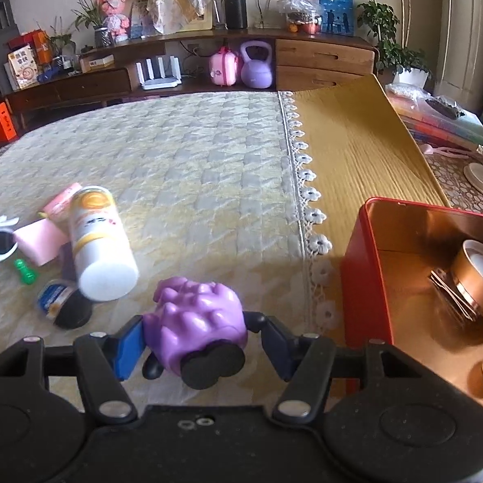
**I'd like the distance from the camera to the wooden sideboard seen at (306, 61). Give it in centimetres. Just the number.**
123.7

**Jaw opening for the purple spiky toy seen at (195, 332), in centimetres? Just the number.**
4.5

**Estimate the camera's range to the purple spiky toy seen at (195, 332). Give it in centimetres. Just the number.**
12.0

